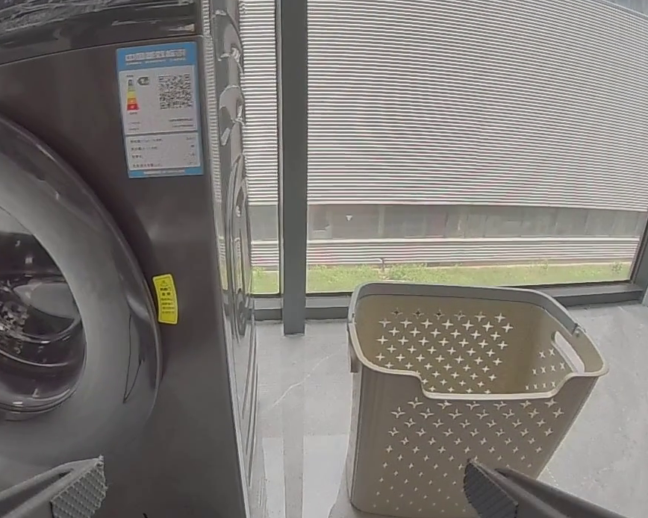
<question>Depth to the point at (365, 503), please. [inches]</question>
<answer>about 23.8 inches</answer>
<question>Depth to the point at (341, 30), please. [inches]</question>
<answer>about 36.2 inches</answer>
<question>Depth to the point at (17, 193), please. [inches]</question>
<answer>about 11.6 inches</answer>
<question>Depth to the point at (559, 75), please. [inches]</question>
<answer>about 41.4 inches</answer>
